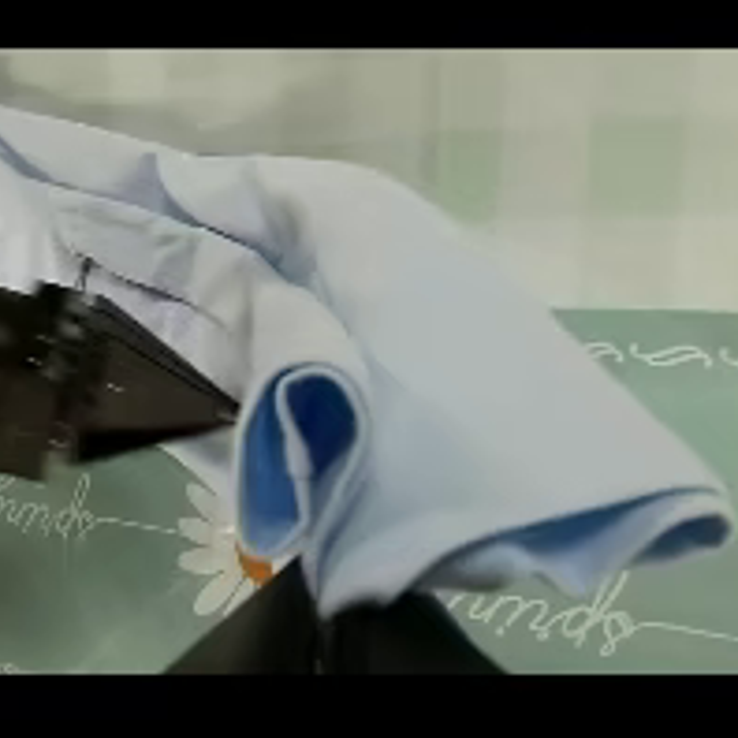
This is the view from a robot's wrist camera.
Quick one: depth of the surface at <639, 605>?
14.8 inches

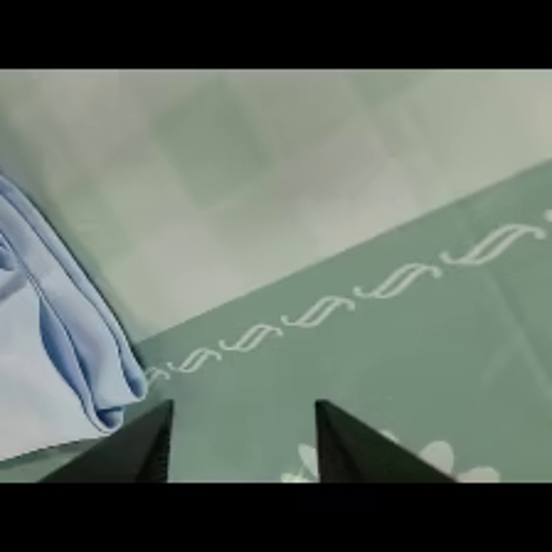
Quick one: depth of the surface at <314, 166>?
8.6 inches

